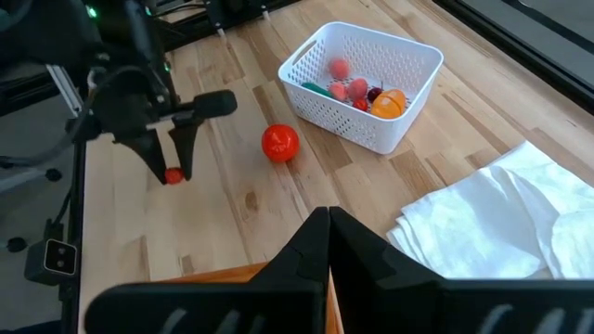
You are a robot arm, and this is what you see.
Prompt: Please work out how wide the red ball at pixel (279, 137) is. Report lengths in centimetres.
Response: 5.2 centimeters.

Prompt: How do the white cloth and the red ball at pixel (279, 137) compare, which is closer to the camera?
Response: The white cloth.

